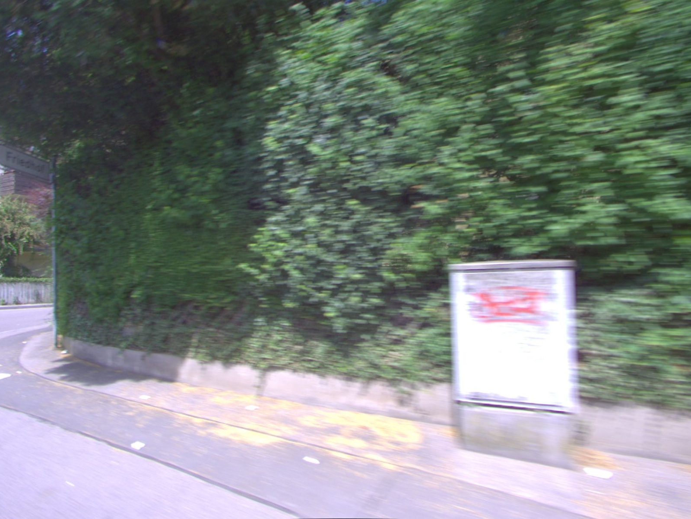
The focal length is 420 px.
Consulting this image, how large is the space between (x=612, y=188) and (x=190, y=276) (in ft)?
13.3

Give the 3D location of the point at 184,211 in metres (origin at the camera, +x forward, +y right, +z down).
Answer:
(4.65, -1.76, -0.50)

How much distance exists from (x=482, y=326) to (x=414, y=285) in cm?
74

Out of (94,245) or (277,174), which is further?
(94,245)

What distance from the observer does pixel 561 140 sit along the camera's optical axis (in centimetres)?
293

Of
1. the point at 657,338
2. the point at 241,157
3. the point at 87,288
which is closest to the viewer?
the point at 657,338

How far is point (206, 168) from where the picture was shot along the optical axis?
14.8ft

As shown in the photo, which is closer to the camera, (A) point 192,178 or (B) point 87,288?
(A) point 192,178

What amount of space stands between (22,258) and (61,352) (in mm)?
20480

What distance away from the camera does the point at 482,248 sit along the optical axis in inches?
134

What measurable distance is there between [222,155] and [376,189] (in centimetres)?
174

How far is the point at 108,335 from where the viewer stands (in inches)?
231

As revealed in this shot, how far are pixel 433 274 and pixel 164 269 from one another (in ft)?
10.3

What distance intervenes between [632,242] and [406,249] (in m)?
1.60

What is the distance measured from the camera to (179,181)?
4768 mm

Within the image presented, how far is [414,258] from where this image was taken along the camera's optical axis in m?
3.54

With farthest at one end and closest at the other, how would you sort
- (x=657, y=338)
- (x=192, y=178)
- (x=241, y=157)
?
(x=192, y=178) > (x=241, y=157) > (x=657, y=338)

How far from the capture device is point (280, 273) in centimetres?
413

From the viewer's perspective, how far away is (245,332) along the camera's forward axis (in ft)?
14.6

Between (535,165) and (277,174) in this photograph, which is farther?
(277,174)

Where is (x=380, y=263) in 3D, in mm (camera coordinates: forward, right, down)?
(3670, 300, 31)

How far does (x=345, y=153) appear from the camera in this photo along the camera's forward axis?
3.68m

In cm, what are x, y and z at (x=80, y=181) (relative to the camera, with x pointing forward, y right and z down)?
(743, -464, -132)
